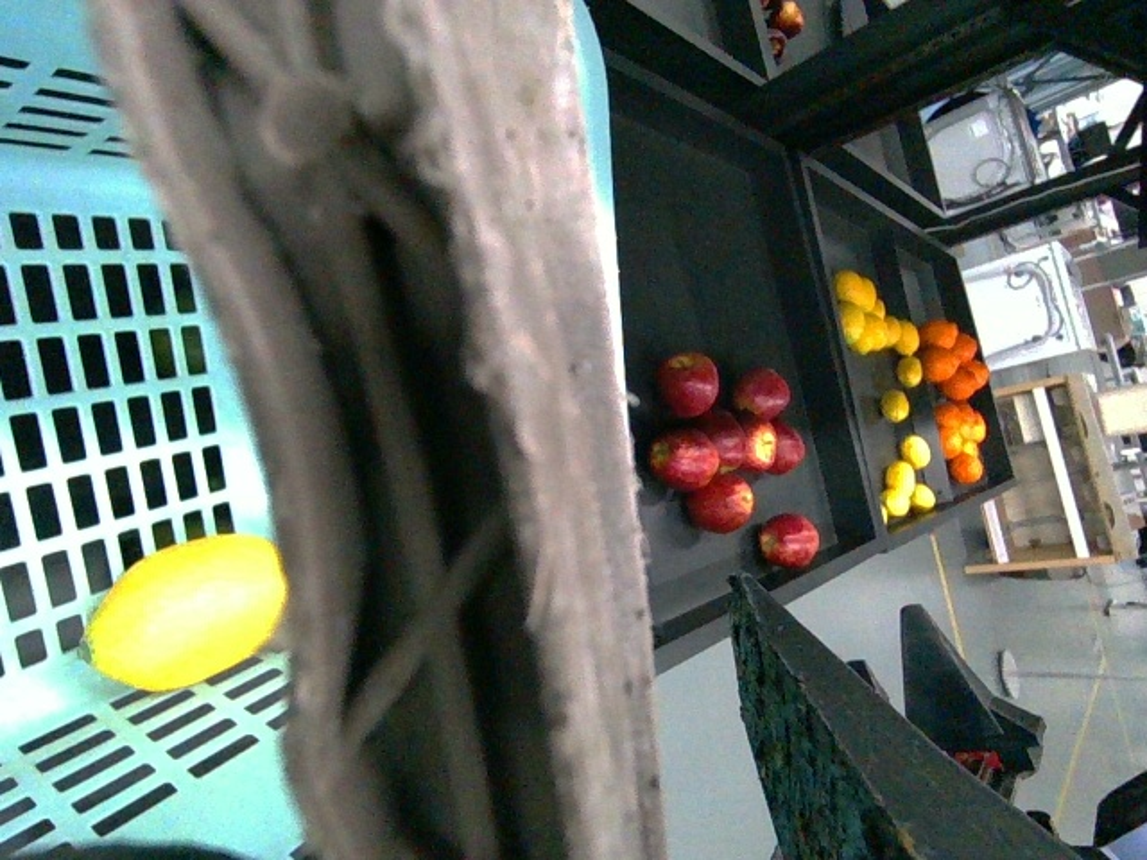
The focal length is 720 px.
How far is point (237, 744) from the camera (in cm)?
26.6
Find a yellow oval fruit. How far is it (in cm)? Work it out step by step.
Position in the image: (189, 608)
Edges: (164, 548), (205, 681)
Size in the image = sqrt((205 - 164)**2 + (681 - 548)**2) = 139 px
Physical size ~ 5.9 cm
Depth = focal length * physical size / size in the image = 720 * 5.9 / 139 = 30.6 cm
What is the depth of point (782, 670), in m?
0.081
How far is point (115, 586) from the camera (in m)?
0.288
